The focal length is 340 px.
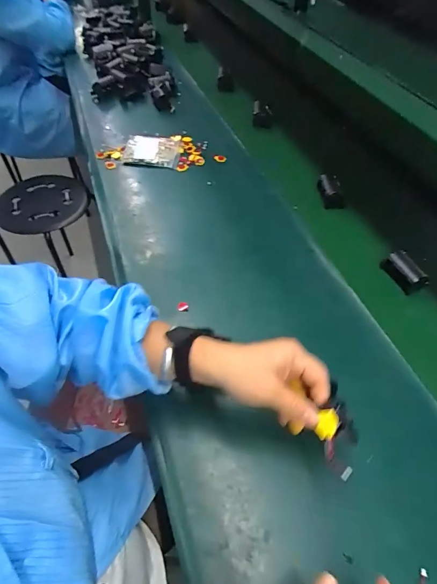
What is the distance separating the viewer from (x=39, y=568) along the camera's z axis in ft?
0.810

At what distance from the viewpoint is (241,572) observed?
1.120ft

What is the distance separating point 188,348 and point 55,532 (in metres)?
0.180

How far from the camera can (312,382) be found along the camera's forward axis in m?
0.338

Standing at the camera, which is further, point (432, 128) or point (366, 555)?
point (432, 128)

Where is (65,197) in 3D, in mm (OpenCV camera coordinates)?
(-551, -340, 1223)

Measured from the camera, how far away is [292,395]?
13.04 inches

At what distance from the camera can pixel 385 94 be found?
1224 mm

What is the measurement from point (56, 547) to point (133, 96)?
1116 mm

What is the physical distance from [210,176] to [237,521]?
2.098 ft

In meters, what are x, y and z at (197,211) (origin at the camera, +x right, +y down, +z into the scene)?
(-0.042, -0.164, 0.698)

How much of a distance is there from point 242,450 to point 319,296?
260mm

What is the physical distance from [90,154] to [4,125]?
0.866 meters

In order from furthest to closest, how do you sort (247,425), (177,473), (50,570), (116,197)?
(116,197) → (247,425) → (177,473) → (50,570)

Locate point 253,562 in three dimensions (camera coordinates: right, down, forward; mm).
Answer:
(36, 275, 347)

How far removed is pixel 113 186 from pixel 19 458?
60.6cm

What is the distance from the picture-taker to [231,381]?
1.102ft

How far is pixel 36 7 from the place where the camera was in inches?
46.60

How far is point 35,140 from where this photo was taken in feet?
4.987

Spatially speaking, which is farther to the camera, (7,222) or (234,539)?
(7,222)

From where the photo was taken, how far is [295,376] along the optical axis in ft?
1.164

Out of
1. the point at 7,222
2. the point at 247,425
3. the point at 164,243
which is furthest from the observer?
the point at 7,222

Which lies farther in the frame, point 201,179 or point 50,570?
point 201,179
